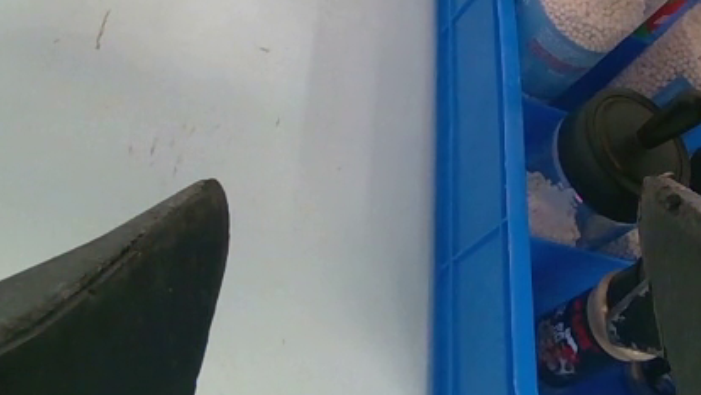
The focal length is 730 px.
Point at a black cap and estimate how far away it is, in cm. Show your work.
Position in the image: (618, 138)
Edges: (557, 152), (689, 158)
Apparent size = √((689 − 557)² + (158 − 152)²) = 132 px
Physical size ≈ 6.6 cm
Depth = focal length × physical size ÷ apparent size = 730 × 6.6 ÷ 132 = 36.5 cm
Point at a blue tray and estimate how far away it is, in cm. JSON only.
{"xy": [508, 273], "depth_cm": 30.7}
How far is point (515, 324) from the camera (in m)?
0.293
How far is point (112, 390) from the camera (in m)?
0.096
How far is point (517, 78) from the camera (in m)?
0.366
